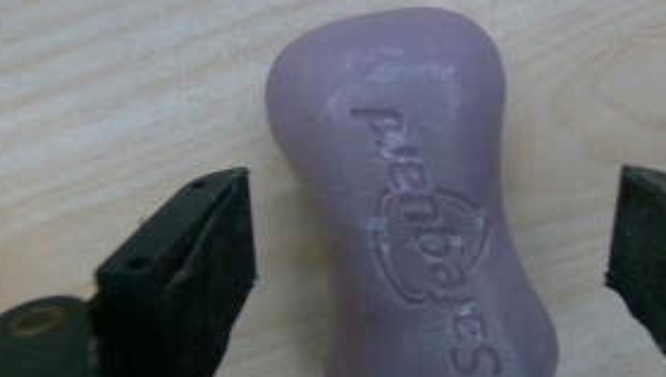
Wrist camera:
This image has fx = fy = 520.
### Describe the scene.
A light purple bar with a narrow waist and engraved lettering lies on a pale wood-grain surface. Black gripper fingers are visible on the left and right sides of it.

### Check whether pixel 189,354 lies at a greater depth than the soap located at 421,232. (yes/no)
No.

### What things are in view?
Soap bar, table, gripper fingers

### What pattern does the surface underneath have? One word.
Woodgrain

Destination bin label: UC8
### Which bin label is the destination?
The destination bin label is UC8.

